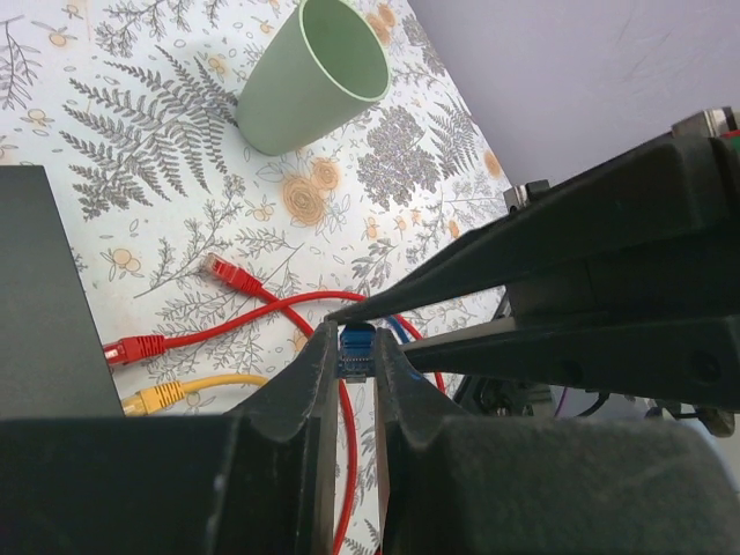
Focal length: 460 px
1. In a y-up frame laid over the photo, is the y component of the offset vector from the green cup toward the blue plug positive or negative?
negative
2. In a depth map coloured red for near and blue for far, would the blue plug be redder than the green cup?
yes
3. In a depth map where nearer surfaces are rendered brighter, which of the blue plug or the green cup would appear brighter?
the blue plug
